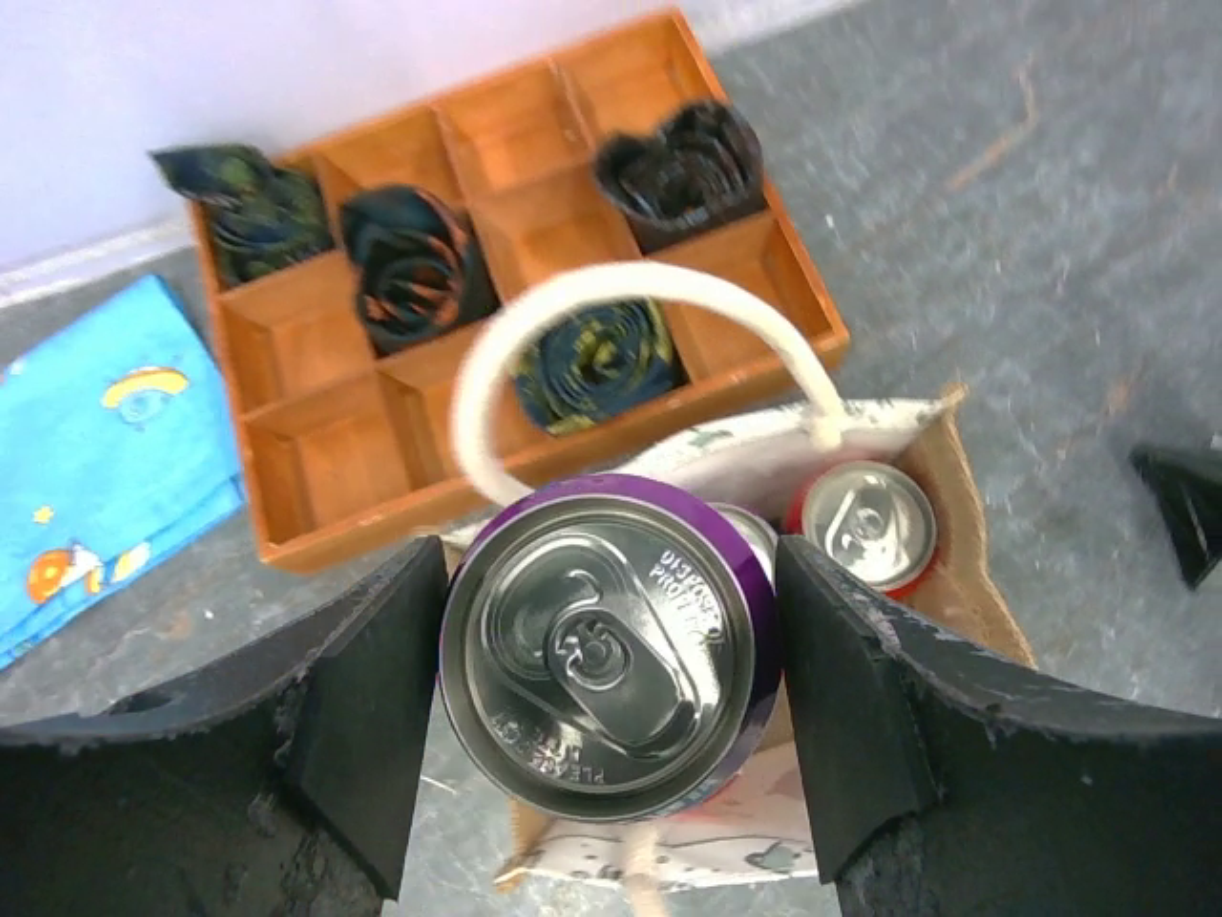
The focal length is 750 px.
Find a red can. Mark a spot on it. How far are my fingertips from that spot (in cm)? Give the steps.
Where the fingertips would meet: pixel (610, 553), depth ≈ 14.9 cm
Red can: pixel (869, 524), depth ≈ 31.0 cm
Ahead = object depth - fingertip depth = 31.0 - 14.9 = 16.1 cm
Right of the fingertips ≈ 10.5 cm
Down from the fingertips ≈ 0.9 cm
Total distance = √(ahead² + right² + down²) = √(16.1² + 10.5² + 0.9²) = 19.2 cm
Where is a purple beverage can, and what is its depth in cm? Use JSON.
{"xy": [608, 646], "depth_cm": 12.6}
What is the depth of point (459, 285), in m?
0.425
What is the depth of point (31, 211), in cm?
48.0
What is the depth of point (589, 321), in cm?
43.1
